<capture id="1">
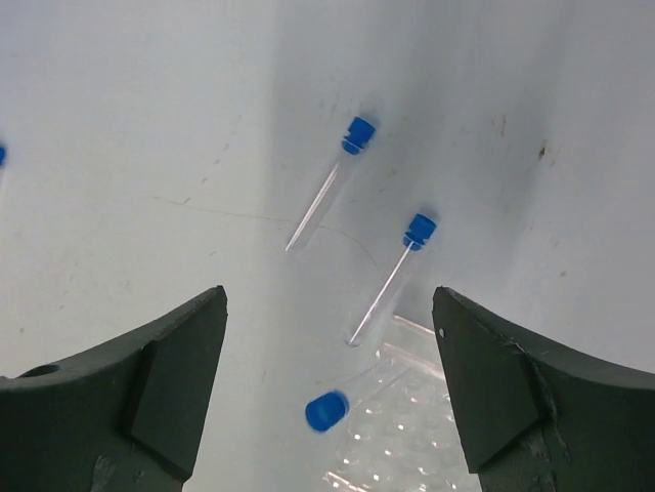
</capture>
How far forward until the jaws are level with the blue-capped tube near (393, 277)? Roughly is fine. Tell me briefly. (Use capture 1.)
5 centimeters.
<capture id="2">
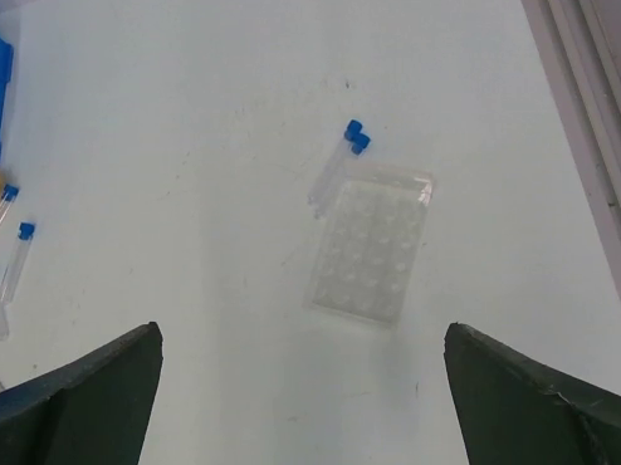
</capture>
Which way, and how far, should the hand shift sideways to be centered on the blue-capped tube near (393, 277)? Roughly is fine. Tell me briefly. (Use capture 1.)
4 centimeters to the right, roughly.
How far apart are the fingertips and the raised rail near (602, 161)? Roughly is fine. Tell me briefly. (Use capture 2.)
About 38 centimeters.
